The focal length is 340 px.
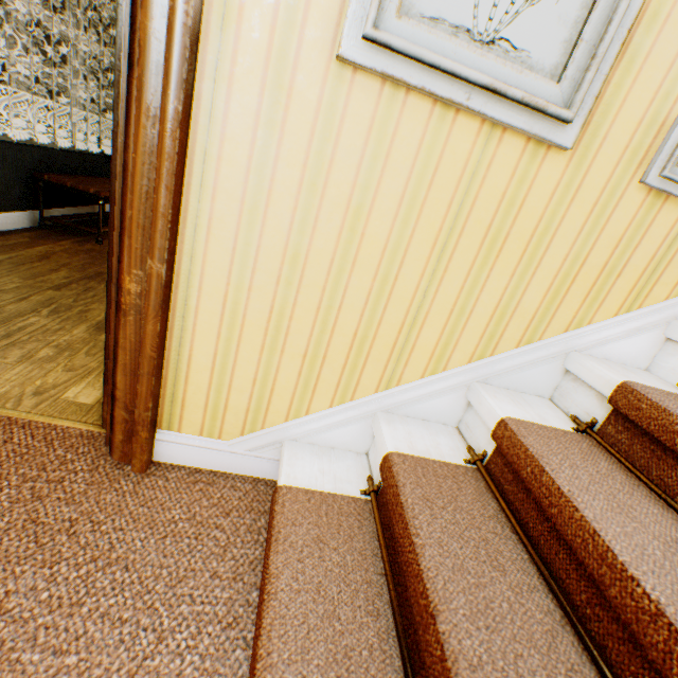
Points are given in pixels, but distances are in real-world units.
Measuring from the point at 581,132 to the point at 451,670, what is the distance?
4.75ft

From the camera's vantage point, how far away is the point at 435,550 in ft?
2.86

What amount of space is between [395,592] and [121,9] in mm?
1820

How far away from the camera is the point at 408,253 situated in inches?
46.2

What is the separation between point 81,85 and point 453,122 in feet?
16.4

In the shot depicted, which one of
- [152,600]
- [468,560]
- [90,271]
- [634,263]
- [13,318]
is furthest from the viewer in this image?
[90,271]

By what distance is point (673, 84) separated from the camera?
3.36 feet

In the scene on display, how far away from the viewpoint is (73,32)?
3646 millimetres

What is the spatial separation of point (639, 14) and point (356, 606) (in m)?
1.82

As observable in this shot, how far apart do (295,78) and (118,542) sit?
5.03ft

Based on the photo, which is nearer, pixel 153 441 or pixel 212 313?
pixel 212 313

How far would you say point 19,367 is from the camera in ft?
5.58

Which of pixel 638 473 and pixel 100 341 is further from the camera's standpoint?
pixel 100 341

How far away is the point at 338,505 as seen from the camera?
120 cm

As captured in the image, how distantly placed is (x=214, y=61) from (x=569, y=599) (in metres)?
1.67

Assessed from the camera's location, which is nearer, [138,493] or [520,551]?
[520,551]

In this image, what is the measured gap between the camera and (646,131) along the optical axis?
3.51ft

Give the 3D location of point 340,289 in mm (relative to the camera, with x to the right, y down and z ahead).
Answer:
(6, -175, 1207)

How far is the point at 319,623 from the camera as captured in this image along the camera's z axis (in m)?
0.86

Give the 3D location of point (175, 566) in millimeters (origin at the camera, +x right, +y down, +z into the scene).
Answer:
(-533, 740, 1104)

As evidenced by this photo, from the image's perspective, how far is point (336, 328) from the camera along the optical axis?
1.27 m

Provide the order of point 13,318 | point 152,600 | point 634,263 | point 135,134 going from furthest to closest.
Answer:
point 13,318
point 634,263
point 152,600
point 135,134

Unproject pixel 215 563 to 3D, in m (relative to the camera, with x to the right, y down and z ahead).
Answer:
(-0.42, 0.76, 1.15)
